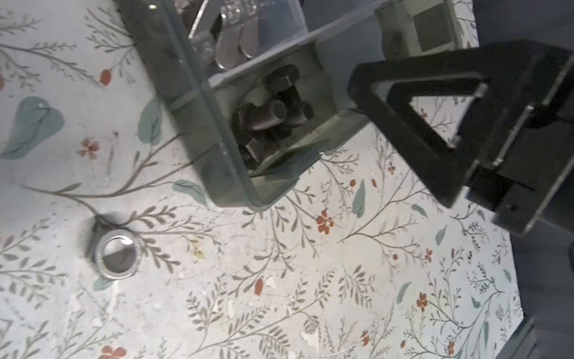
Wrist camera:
**Of the silver nut at (115, 253) and the spot at pixel (185, 250), is the latter farther from the camera? Return a boolean.**
true

**Of the spot at pixel (254, 40) and the case at (232, 187), is the latter farther from the camera? Return a boolean.**
false

**Of the spot at pixel (494, 274) and the spot at pixel (550, 203), is the latter farther from the camera? Return a boolean.**
false

**Of the spot at pixel (401, 131) and the spot at pixel (439, 31), is the latter farther from the camera? Return a boolean.**
true

**Check whether the distance from the camera to the spot at pixel (288, 137) exceeds 0.6 m. Return a boolean.**
false

